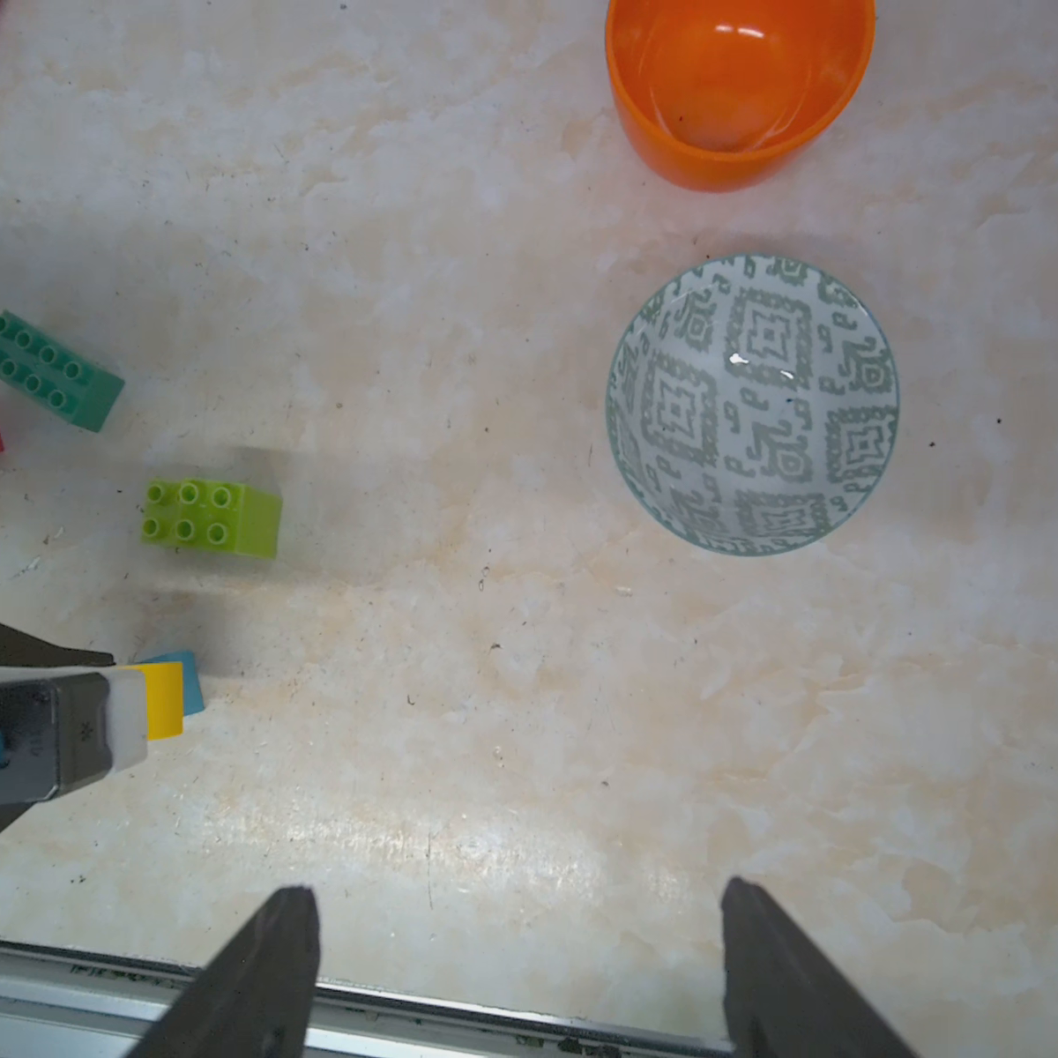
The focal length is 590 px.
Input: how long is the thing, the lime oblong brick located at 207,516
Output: Around 7 cm.
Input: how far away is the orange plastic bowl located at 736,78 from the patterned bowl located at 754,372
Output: Around 13 cm.
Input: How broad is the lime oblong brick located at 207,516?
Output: Around 3 cm.
